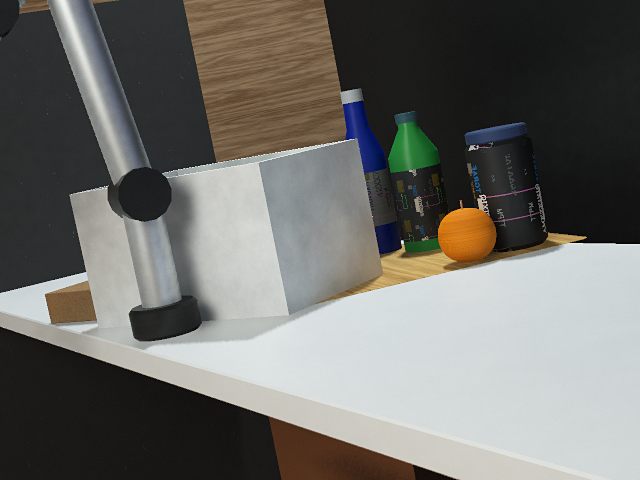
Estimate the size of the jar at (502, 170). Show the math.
True size ≈ 15.0 cm
Endpoints: (495, 127), (516, 249)
Size in pixels = √((516 - 495)² + (249 - 127)²) = 124 px
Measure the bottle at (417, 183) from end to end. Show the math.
True size ≈ 18.5 cm
Endpoints: (405, 113), (430, 249)
Size in pixels = √((430 - 405)² + (249 - 113)²) = 138 px
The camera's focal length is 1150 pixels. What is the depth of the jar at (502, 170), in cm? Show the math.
Distance from the camera = focal length · true size / size in pixels = 1150 · 15.0 / 124 = 139.1 cm
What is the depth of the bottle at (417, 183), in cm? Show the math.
Distance from the camera = focal length · true size / size in pixels = 1150 · 18.5 / 138 = 154.2 cm
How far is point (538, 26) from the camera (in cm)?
184.7
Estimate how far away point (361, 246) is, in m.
1.386
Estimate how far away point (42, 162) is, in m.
2.124
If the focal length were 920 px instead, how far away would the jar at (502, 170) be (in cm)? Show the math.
Distance from the camera = focal length · true size / size in pixels = 920 · 15.0 / 124 = 111.3 cm
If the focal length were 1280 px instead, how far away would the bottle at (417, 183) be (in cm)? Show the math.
Distance from the camera = focal length · true size / size in pixels = 1280 · 18.5 / 138 = 171.6 cm
